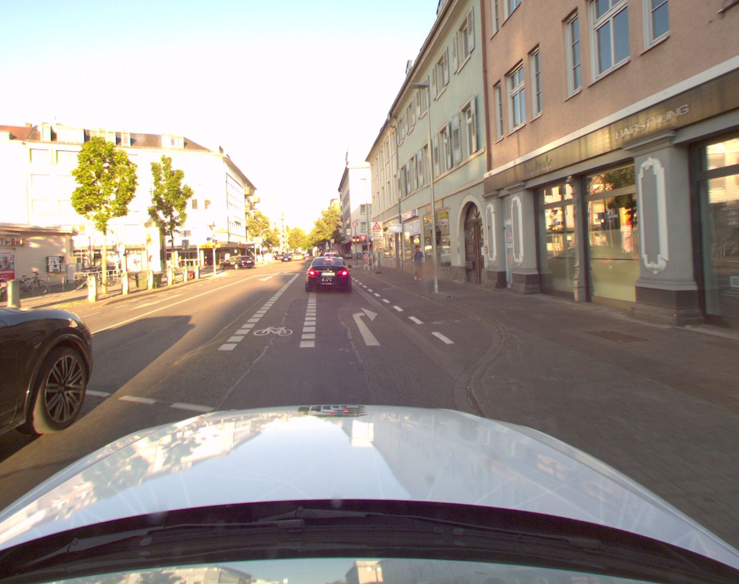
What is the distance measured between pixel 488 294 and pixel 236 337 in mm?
7847

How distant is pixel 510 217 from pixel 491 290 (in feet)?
7.73

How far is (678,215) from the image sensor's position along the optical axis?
24.7 ft

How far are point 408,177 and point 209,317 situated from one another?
18.6 m

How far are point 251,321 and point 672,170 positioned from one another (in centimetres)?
865

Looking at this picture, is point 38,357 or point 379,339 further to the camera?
point 379,339

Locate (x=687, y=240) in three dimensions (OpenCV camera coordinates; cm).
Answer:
(533, -90, 760)

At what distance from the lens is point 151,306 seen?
45.6ft

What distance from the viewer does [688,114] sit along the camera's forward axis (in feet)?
22.6

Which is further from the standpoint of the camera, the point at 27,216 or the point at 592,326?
the point at 27,216

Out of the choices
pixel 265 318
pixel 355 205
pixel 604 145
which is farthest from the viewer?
pixel 355 205

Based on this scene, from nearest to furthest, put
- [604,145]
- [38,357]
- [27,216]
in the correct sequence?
[38,357] < [604,145] < [27,216]

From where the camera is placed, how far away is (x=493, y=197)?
45.6ft

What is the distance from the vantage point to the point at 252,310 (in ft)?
37.5

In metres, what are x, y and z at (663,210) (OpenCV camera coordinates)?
(5.01, -1.42, 7.63)

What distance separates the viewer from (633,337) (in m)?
6.70

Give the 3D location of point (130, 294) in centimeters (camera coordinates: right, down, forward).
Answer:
(-1299, 19, 2111)

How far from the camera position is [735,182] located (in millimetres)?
6811

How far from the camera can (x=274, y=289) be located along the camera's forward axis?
728 inches

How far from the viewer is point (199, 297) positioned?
16181 millimetres

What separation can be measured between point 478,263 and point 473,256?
2.41 ft

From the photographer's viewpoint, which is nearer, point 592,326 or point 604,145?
point 592,326

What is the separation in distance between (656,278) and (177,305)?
13003 millimetres
